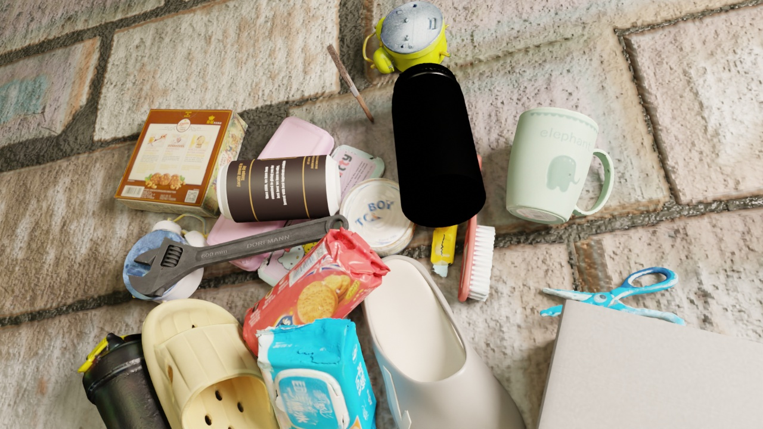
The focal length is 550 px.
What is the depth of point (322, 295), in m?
0.535
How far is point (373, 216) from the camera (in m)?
0.598
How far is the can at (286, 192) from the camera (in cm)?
61.9
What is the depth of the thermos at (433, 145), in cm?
61.1
